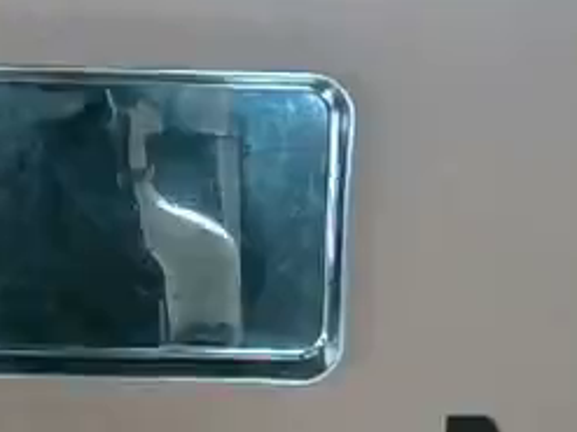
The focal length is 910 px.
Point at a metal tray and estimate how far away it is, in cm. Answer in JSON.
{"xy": [143, 220], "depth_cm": 58.9}
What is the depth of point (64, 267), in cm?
59.1
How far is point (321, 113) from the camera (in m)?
0.581
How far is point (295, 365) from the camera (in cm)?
60.0
